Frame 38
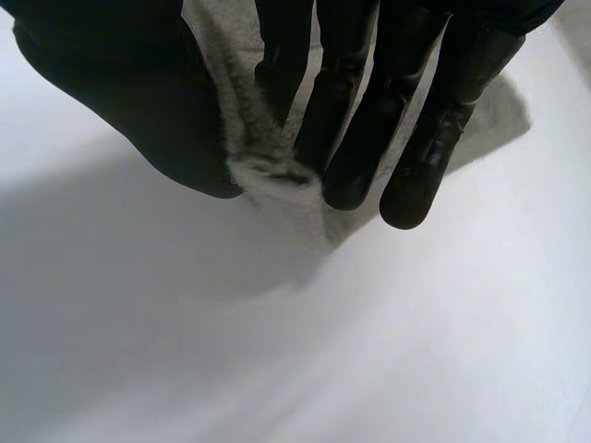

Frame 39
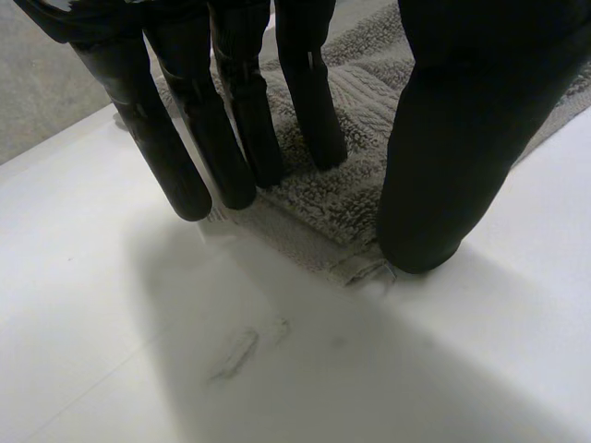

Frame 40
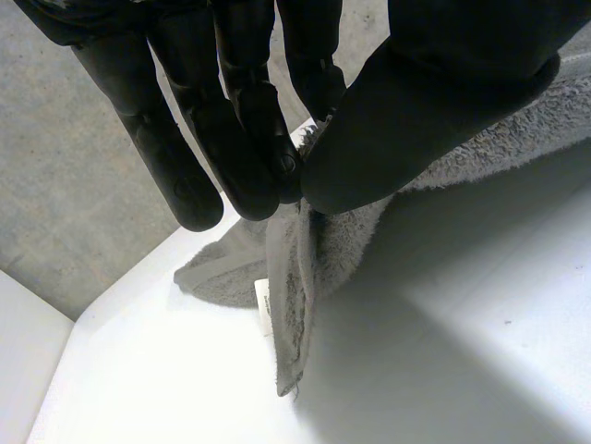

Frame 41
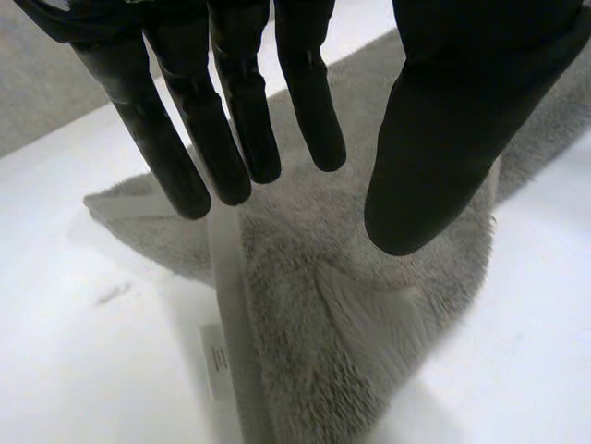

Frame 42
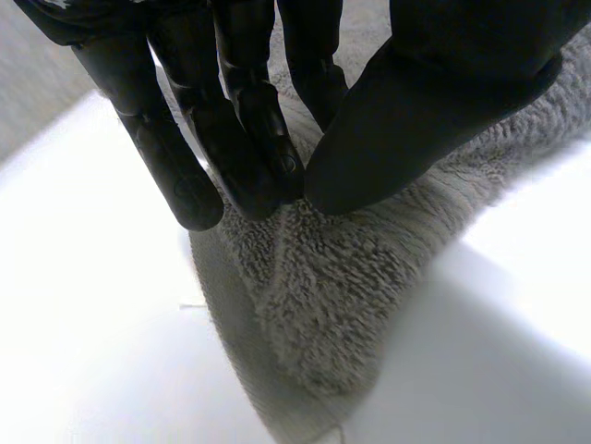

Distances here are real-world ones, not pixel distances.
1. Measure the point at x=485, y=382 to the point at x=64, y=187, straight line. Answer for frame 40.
Somewhere around 64.9 cm.
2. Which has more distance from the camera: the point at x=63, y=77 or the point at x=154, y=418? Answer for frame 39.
The point at x=63, y=77 sits farther back.
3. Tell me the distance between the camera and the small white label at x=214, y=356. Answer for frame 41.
Around 20.9 cm.
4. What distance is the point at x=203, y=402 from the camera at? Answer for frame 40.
25.5 cm from the camera.
